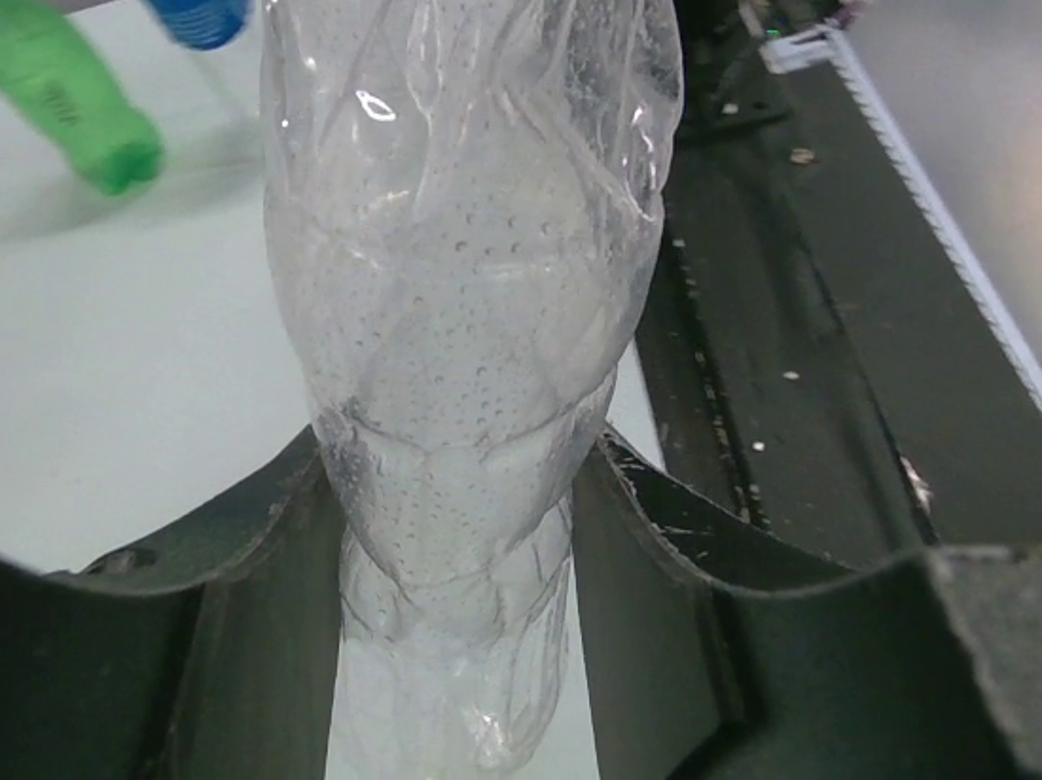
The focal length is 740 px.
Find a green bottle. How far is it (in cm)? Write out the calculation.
Location: (36, 55)
Edge pixels: (10, 100), (82, 36)
Size in pixels = √((82 - 10)² + (100 - 36)²) = 96 px
Actual size ≈ 5.7 cm
Distance = focal length · actual size / size in pixels = 740 · 5.7 / 96 = 43.9 cm
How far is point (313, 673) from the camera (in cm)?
10.4
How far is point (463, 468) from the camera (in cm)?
10.4
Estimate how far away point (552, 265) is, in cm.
9.1
